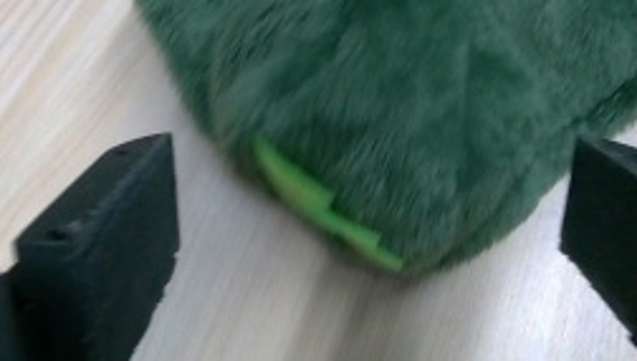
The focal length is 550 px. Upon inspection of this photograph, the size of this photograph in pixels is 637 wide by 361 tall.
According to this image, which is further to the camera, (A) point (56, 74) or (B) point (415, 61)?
(A) point (56, 74)

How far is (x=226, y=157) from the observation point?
17.4 cm

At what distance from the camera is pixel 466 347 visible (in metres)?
0.154

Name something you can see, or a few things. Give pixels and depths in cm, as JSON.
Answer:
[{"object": "plush toy", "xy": [420, 21], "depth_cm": 12.4}]

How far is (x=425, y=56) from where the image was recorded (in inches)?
4.89

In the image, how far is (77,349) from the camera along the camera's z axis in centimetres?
7.1

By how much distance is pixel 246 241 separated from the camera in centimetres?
16.6

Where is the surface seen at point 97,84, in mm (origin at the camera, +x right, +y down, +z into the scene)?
(-75, -33, 185)

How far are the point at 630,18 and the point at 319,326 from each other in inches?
4.53

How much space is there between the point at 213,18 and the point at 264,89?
1.18 inches

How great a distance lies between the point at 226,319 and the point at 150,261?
7.6 cm

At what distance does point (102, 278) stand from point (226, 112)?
7.4cm

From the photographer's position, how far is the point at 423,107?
0.125 meters

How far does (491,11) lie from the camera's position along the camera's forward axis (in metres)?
0.127

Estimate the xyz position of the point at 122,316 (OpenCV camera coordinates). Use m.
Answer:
(-0.027, 0.019, 0.078)

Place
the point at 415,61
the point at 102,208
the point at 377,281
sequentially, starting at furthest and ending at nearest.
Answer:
1. the point at 377,281
2. the point at 415,61
3. the point at 102,208

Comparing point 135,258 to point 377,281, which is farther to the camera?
point 377,281

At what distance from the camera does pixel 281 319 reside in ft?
0.518
